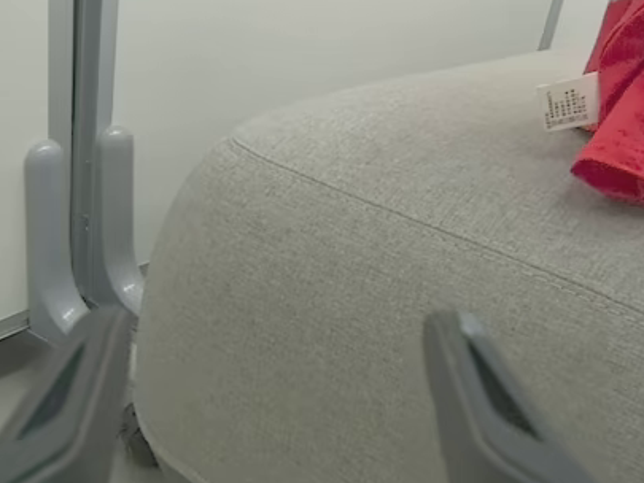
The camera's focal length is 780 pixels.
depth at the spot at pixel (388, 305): 37.4 cm
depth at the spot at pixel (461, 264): 36.2 cm
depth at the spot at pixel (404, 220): 38.4 cm
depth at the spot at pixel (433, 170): 40.5 cm
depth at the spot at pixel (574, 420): 32.4 cm
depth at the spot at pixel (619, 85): 40.3 cm
